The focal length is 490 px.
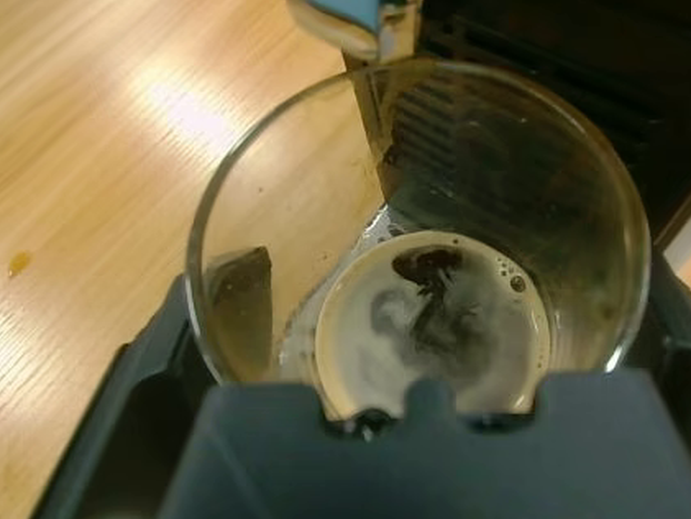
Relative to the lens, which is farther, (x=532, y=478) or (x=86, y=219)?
(x=86, y=219)

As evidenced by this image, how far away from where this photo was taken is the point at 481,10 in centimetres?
8.0

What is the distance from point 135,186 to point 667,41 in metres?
0.225

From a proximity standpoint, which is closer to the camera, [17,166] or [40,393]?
[40,393]

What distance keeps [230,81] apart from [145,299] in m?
0.119

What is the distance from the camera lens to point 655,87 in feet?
0.228

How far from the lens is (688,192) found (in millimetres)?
82

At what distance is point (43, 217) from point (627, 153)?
24.5cm

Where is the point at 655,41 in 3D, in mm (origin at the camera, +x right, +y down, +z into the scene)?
(43, -31, 64)

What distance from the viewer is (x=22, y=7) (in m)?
0.323

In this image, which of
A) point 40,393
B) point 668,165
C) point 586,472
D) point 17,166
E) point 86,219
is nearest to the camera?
point 586,472

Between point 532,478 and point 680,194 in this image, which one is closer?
point 532,478

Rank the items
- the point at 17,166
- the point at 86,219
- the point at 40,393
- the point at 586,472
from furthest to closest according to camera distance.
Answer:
the point at 17,166 → the point at 86,219 → the point at 40,393 → the point at 586,472

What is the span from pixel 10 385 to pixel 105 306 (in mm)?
44

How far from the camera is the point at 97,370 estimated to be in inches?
7.90

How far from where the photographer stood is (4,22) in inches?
12.60

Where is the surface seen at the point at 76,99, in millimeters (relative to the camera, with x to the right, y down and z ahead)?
(-136, -82, 275)

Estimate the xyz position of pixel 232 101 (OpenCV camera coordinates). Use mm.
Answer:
(-54, -77, 254)

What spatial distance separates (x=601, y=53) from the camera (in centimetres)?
7.2

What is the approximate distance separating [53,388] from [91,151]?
0.115 meters

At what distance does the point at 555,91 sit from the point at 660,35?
0.020 meters

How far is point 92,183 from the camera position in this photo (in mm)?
246

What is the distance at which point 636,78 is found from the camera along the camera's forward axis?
0.231 ft
